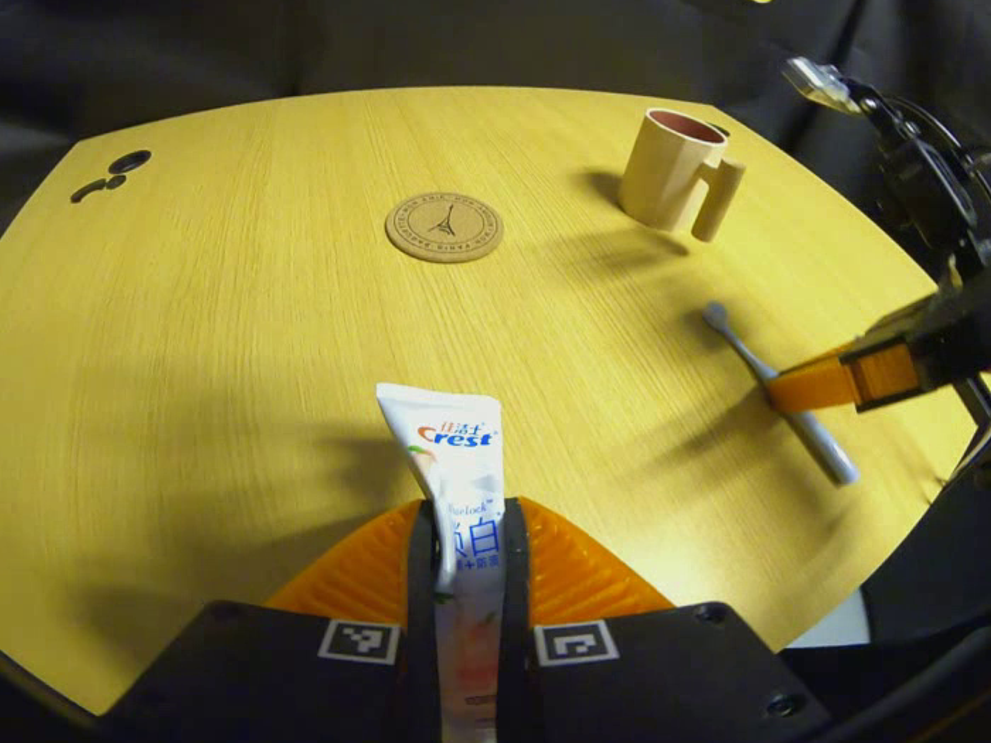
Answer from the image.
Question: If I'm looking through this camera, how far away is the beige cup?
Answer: About 12.3 inches from the camera.

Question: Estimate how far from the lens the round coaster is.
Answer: The round coaster sits about 13.5 inches away.

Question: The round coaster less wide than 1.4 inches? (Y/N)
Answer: N

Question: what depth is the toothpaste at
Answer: About 5.6 inches from the camera.

